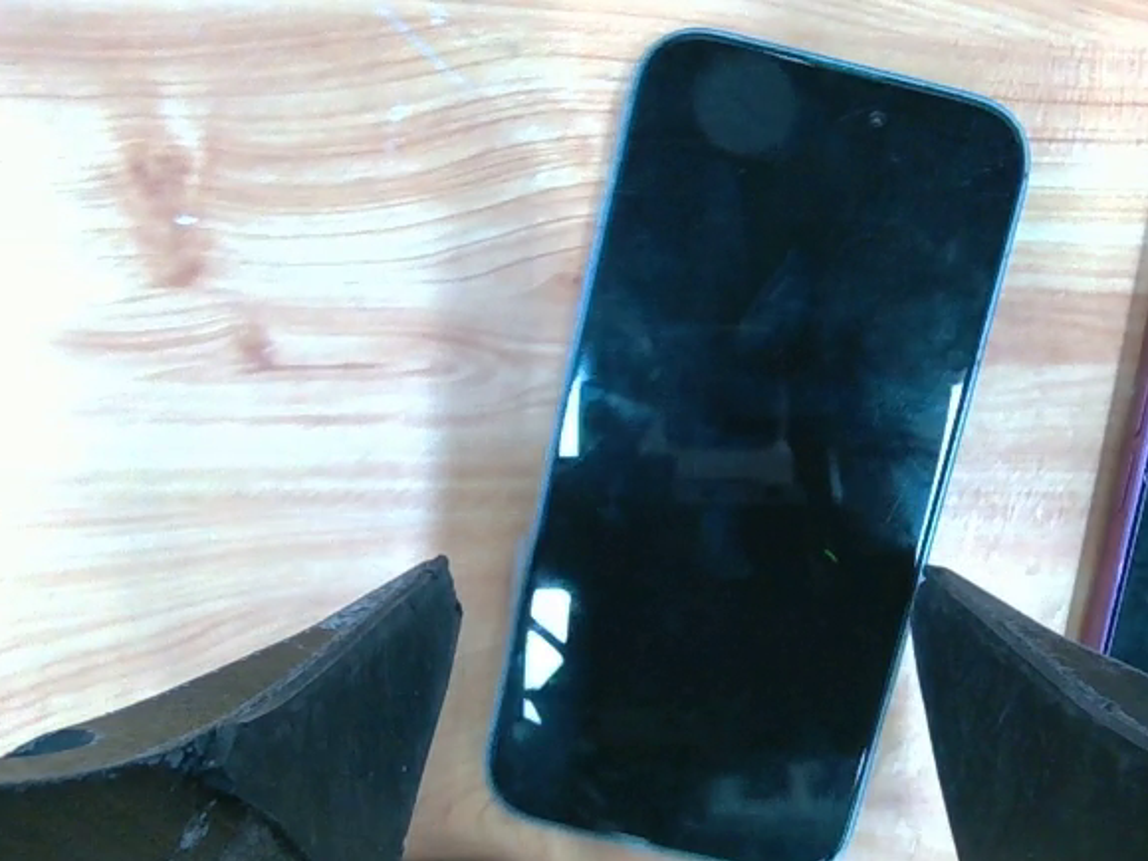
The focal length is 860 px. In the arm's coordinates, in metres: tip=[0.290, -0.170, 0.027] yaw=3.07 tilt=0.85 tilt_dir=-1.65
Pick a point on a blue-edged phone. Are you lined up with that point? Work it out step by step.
Blue-edged phone: pixel (758, 439)
Where the gripper would land, going straight down: (682, 578)
Gap right in the image ≈ 0.013 m
Gap up in the image ≈ 0.026 m
Image right, in the arm's axes = (cos(yaw), sin(yaw)) = (cos(3.07), sin(3.07)) = (-0.997, 0.072)
Image up, in the arm's axes = (-sin(yaw), cos(yaw)) = (-0.072, -0.997)
Move = gap right × image right + gap up × image up = 0.013 × (-0.997, 0.072) + 0.026 × (-0.072, -0.997) = (-0.015, -0.025) m
Target = tip + move = (0.290, -0.170) + (-0.015, -0.025) = (0.275, -0.195) m
Length of the move = √((-0.015)² + (-0.025)²) = 0.029 m
Lined up (within 0.02 m)? 0.029 ≥ 0.02, so no
